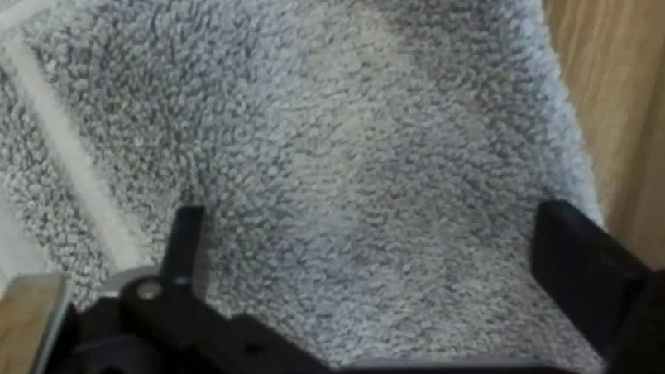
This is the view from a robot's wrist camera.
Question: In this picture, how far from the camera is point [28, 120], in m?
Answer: 0.166m

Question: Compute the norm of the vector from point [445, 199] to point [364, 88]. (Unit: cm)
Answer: 4.3cm

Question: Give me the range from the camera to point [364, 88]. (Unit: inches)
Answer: 6.8in

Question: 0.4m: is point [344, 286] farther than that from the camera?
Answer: no

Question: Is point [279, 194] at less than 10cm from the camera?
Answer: no

